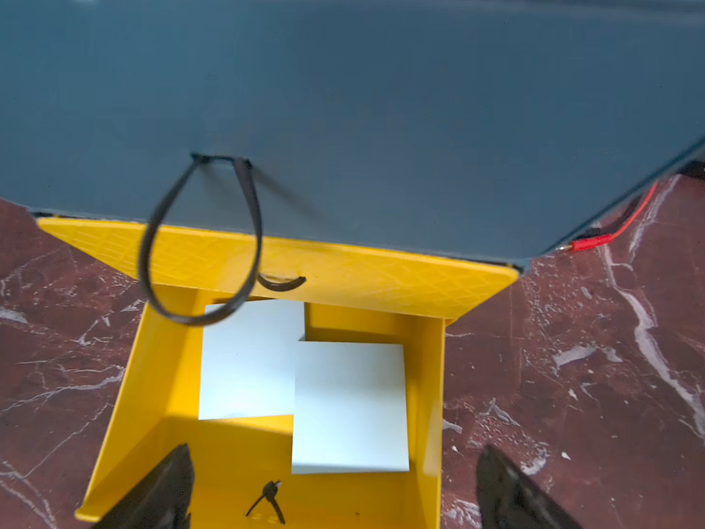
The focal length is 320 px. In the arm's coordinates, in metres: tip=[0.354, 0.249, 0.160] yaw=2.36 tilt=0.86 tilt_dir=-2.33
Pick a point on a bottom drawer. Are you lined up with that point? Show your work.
Bottom drawer: pixel (361, 519)
Where the gripper would land if it went straight down: (340, 440)
Offset right in the image ≈ 0.014 m
Offset up in the image ≈ -0.045 m
Image right, in the arm's axes = (cos(yaw), sin(yaw)) = (cos(2.36), sin(2.36)) = (-0.710, 0.704)
Image up, in the arm's axes = (-sin(yaw), cos(yaw)) = (-0.704, -0.710)
Move = offset right × image right + offset up × image up = 0.014 × (-0.710, 0.704) + (-0.045) × (-0.704, -0.710) = (0.022, 0.042) m
Goal = tip + move = (0.354, 0.249) + (0.022, 0.042) = (0.376, 0.291) m
Distance to move = √(0.022² + 0.042²) = 0.047 m
Lined up (within 0.02 m)? 0.047 ≥ 0.02, so no
